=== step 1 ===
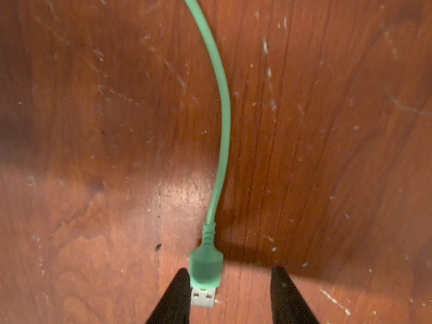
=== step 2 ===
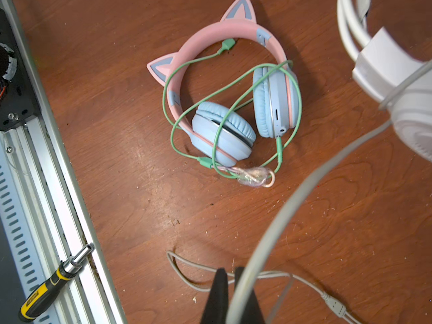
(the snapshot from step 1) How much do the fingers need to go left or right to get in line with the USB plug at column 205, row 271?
left by 10 mm
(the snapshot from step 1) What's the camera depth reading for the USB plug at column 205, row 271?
approximately 99 mm
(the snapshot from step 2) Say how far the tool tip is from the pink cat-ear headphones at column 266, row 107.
approximately 195 mm
